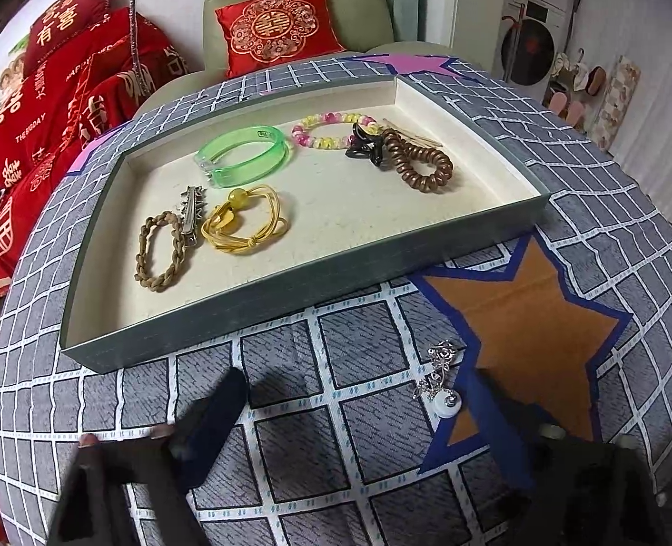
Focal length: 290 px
The camera's distance to the grey-green tray at [306, 278] comes out to 12.3 cm.
Along the camera's viewing axis, the white bead at [447, 404] is 10.9 cm out.
The z-distance from the camera to the surface at [409, 359] is 12.6 cm.
Seen from the camera, of the surface at [439, 129] and the surface at [545, 308] the further one is the surface at [439, 129].
